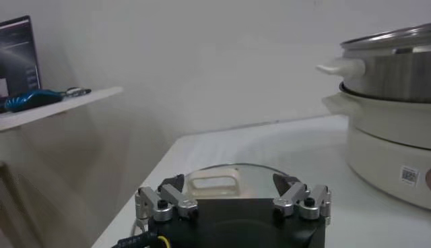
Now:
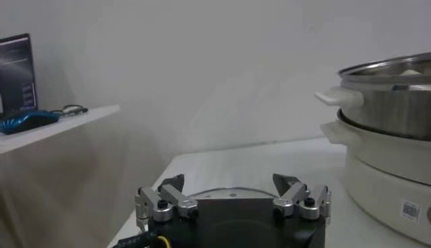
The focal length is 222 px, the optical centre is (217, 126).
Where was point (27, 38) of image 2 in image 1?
[28, 20]
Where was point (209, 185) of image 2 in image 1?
[211, 162]
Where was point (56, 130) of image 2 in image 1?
[61, 108]
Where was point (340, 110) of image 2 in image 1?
[342, 83]
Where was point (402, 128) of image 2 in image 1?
[403, 92]
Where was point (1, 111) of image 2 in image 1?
[7, 94]
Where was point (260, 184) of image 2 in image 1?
[263, 161]
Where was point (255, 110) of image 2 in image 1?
[257, 90]
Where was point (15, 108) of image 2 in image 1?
[20, 91]
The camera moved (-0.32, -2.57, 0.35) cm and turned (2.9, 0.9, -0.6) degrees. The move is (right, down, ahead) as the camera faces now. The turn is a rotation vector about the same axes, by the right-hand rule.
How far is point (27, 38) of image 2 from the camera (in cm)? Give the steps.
In image 1: (28, 20)
Lens distortion: small
With the camera's turn undone = (28, 20) rotated by (-2.9, -0.9, 0.6) degrees = (27, 30)
Disparity in y = 30 - 38 = -8 px, too small to triangulate
Depth by eye: about 69.0 cm
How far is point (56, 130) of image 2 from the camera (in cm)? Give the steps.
In image 1: (61, 108)
Lens distortion: small
With the camera's turn undone = (61, 108) rotated by (-2.9, -0.9, 0.6) degrees = (56, 117)
Disparity in y = 117 - 130 = -13 px
Pixels from centre = 117 - 126 = -9 px
Depth = (focal length * move down - pixels from centre * move ahead) / disparity = (222 * (-2.57) - (-9) * 0.35) / (-13) = (-570.54 - (-3.15)) / (-13) = -567.39 / (-13) = 43.6 cm
